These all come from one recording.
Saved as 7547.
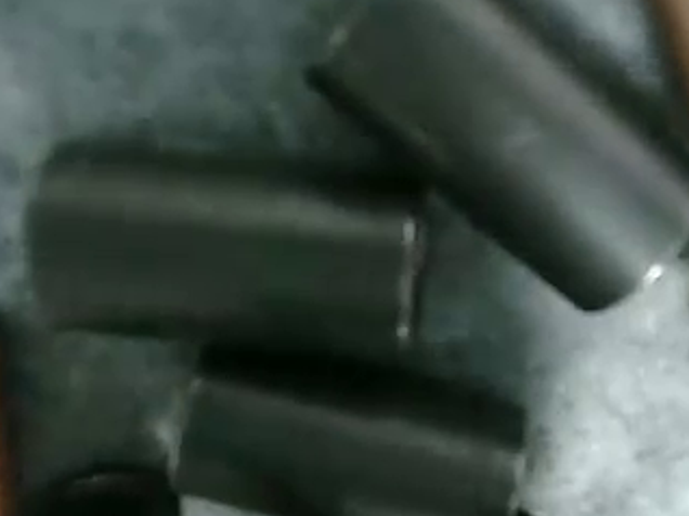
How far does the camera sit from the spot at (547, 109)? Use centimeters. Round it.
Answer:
10cm
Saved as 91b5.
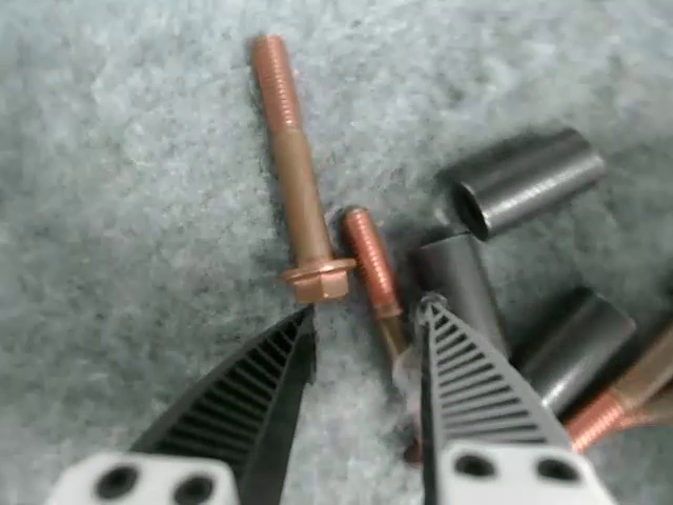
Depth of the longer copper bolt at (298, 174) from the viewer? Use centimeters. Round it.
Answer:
12cm
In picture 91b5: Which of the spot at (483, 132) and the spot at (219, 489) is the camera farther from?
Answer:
The spot at (483, 132)
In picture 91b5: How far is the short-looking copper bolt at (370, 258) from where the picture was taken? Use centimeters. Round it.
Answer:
12cm
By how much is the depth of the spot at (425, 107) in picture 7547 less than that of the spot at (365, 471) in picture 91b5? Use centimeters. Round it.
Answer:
3cm
